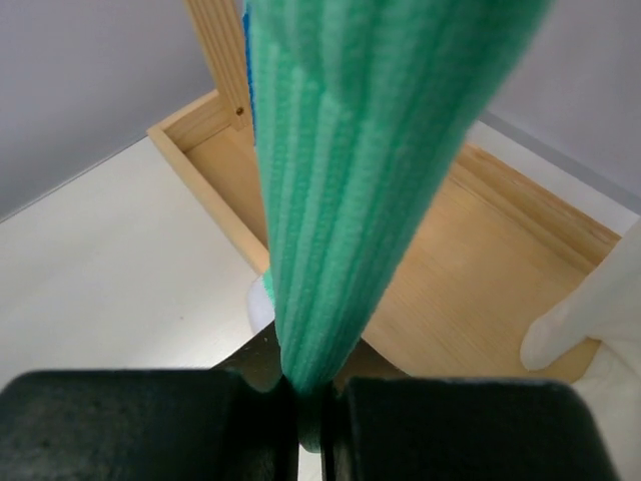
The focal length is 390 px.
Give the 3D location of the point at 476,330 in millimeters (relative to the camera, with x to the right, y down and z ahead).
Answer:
(132, 73, 331)

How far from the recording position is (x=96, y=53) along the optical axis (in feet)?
1.63

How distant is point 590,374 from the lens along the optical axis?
11.58 inches

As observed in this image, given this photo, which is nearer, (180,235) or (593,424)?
(593,424)

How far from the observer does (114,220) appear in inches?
17.83

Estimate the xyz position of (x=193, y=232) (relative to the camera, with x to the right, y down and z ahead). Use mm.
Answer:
(-139, -12, 429)

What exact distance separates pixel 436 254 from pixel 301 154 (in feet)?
1.12

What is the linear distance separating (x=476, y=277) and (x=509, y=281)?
0.093 ft

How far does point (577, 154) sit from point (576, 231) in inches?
5.85

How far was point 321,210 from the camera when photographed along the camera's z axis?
0.176ft

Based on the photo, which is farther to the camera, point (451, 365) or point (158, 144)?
point (158, 144)

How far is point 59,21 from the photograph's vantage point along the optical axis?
45.3 cm

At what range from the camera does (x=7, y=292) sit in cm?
41.9

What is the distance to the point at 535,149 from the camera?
17.51 inches

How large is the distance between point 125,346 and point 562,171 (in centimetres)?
47.8

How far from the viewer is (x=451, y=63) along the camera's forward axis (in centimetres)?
4.0

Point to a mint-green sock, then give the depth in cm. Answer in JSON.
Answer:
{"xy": [371, 150], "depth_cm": 4.6}

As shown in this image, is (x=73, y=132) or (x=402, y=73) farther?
(x=73, y=132)
